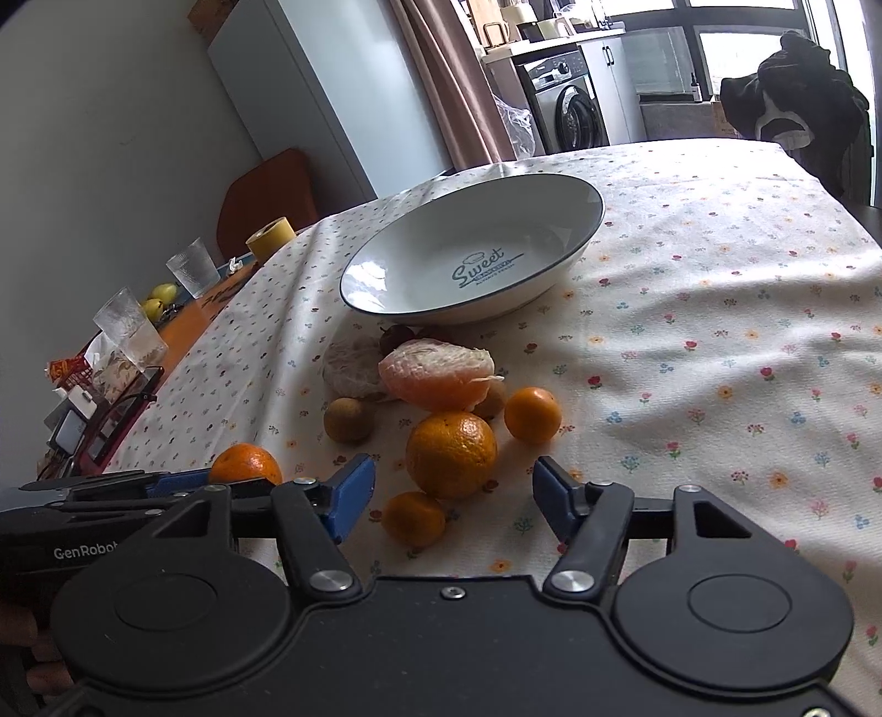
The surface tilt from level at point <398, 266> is 34°.
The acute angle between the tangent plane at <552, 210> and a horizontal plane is 36°.
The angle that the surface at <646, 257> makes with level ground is 0°.
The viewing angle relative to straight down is 54°.
